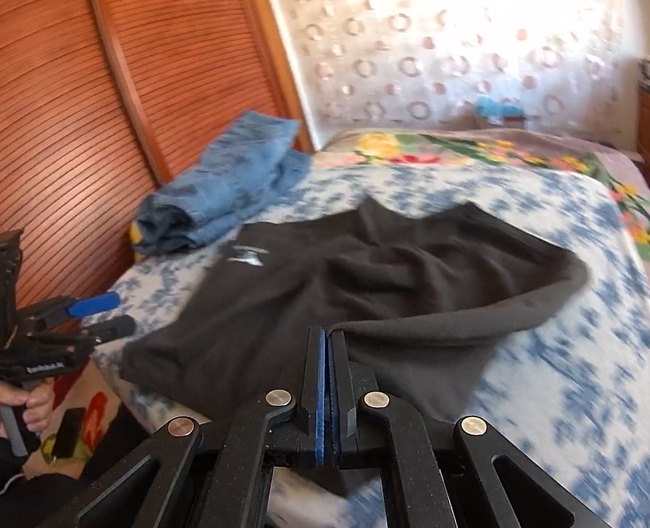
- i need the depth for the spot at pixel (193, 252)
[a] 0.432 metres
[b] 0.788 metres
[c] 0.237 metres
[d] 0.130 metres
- a
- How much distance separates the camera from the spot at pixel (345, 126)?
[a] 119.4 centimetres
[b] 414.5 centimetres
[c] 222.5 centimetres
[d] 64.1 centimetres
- c
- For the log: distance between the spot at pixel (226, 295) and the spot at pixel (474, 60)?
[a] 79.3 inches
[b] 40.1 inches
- a
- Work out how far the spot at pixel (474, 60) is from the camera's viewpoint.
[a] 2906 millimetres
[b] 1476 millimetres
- b
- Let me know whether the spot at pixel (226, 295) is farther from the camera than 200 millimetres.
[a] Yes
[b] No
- a
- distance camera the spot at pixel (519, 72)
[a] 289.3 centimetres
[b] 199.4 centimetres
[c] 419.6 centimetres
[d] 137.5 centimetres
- d
